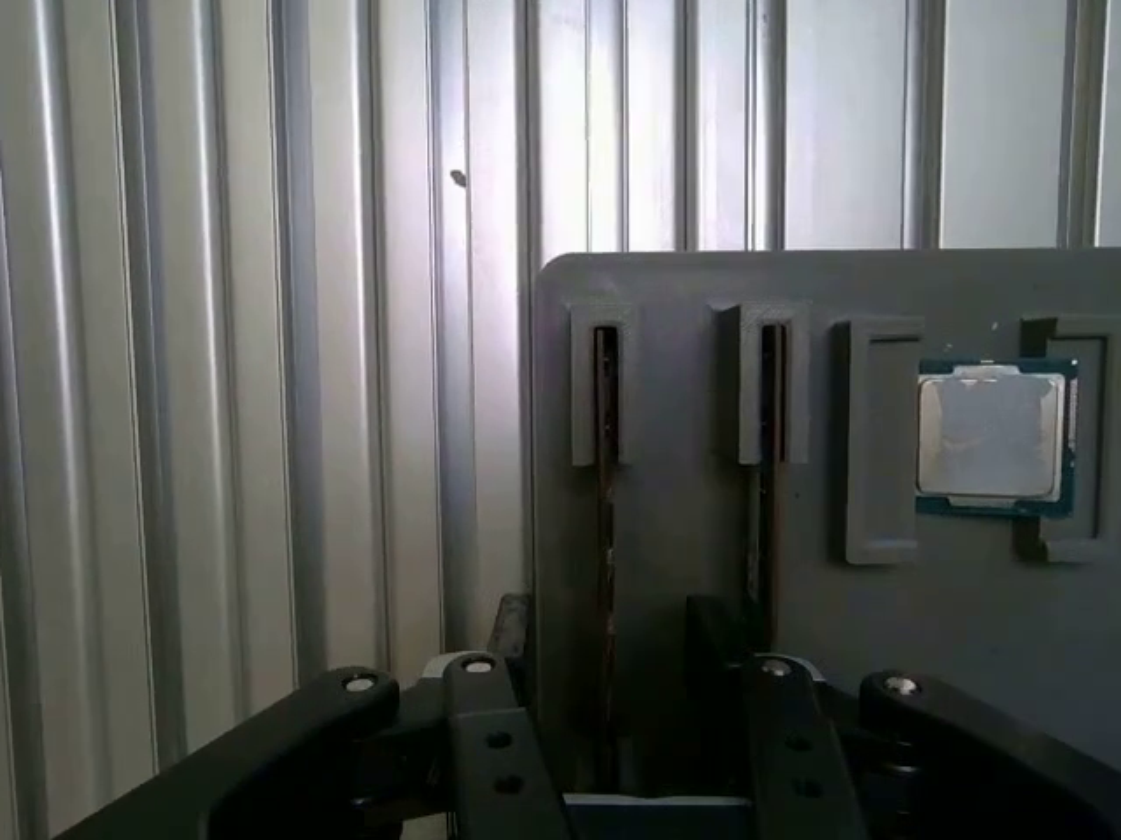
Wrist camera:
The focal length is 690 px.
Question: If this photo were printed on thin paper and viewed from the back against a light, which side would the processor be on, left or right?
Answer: Left.

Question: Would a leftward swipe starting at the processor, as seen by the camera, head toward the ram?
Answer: Yes.

